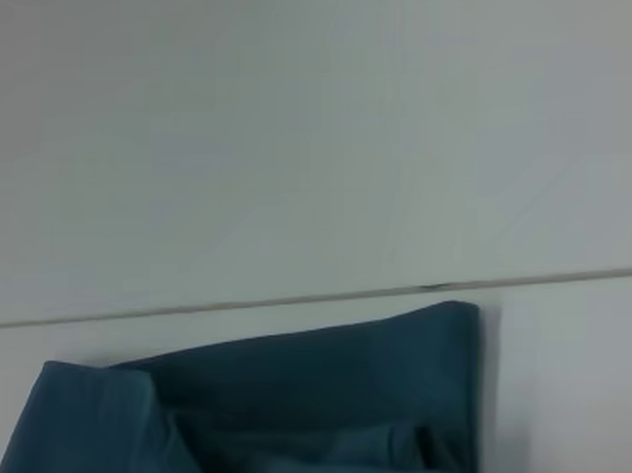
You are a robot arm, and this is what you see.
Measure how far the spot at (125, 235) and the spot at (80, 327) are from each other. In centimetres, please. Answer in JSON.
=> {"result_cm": 5.8}
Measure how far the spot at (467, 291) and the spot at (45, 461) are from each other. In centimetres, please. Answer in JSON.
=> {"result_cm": 20.5}
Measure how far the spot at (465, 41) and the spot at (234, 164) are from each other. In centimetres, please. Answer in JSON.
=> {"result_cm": 13.6}
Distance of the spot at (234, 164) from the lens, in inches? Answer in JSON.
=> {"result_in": 21.8}
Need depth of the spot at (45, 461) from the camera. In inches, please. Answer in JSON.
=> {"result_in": 18.3}
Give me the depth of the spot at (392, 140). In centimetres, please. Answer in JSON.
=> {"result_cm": 51.0}
